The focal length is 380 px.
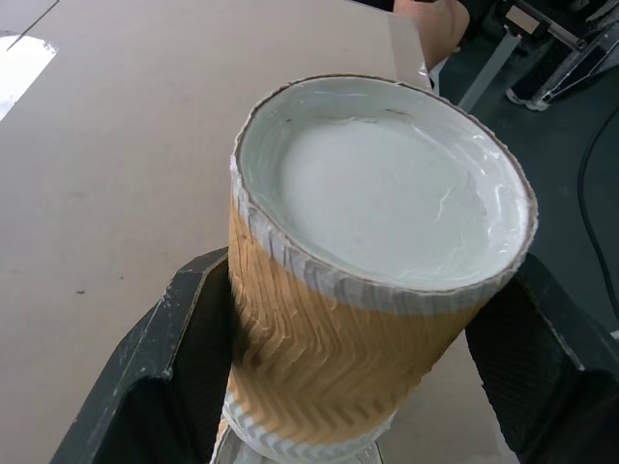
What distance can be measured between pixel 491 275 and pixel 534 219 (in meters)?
0.02

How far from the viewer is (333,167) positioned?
75mm

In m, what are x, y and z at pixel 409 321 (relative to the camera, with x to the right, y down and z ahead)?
(0.015, 0.014, 0.059)

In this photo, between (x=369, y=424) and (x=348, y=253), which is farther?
(x=369, y=424)

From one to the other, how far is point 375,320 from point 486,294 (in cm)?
2.0

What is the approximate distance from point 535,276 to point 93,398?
7.8 centimetres

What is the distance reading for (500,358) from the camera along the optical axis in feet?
0.24

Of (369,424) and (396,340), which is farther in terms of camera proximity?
(369,424)

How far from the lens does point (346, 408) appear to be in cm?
7.6

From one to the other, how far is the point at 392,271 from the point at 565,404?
1.35 inches

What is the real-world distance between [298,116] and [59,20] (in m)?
0.40

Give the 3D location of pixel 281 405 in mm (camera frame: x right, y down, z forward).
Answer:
(-6, 35, 78)

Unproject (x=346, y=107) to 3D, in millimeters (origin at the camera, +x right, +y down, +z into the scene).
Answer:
(8, -27, 84)

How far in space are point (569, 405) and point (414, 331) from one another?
2.7 cm

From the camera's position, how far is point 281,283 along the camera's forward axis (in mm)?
60

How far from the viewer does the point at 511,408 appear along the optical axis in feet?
0.23

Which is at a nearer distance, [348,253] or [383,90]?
[348,253]

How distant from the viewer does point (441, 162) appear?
81 millimetres

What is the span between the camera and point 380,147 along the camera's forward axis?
80mm

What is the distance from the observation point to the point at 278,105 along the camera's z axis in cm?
7.7

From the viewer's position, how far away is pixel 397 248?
65mm
